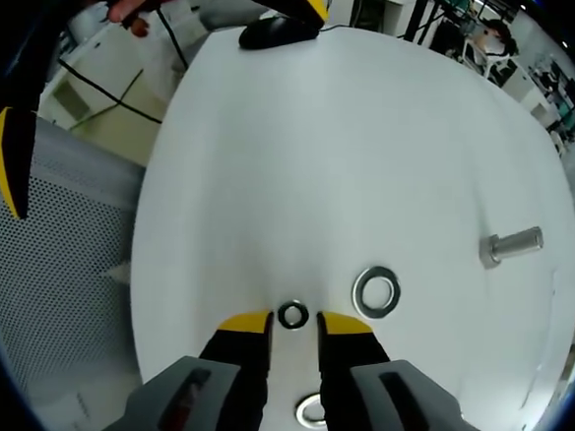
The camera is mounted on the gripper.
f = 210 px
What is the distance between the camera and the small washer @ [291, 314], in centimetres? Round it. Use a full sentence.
The camera is separated from the small washer @ [291, 314] by 12 cm.
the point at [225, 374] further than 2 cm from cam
yes
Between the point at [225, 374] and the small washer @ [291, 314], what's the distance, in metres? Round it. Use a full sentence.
The 3D distance between the point at [225, 374] and the small washer @ [291, 314] comes to 0.07 m.
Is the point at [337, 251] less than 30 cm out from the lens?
yes
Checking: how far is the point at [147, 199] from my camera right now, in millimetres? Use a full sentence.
The camera is separated from the point at [147, 199] by 143 mm.
